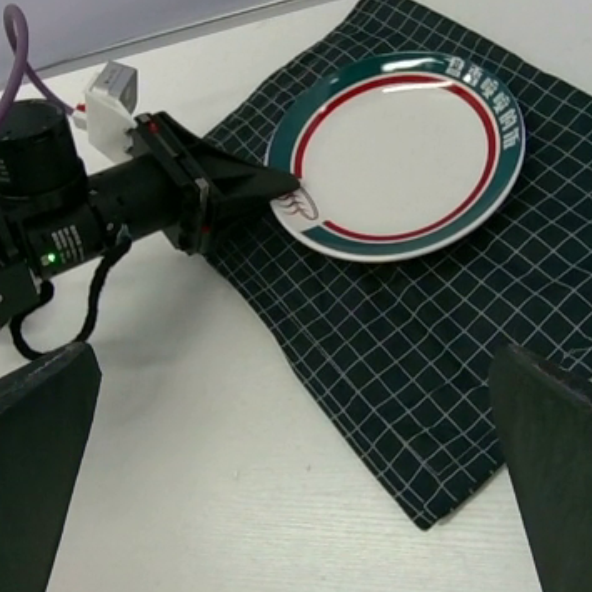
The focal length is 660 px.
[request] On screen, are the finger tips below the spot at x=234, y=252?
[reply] yes
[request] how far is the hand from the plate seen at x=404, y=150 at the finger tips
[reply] 39.6 cm
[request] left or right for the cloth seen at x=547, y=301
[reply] right
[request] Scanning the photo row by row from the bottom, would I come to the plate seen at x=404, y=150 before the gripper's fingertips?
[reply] no
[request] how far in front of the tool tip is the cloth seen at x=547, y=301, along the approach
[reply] 17.8 cm
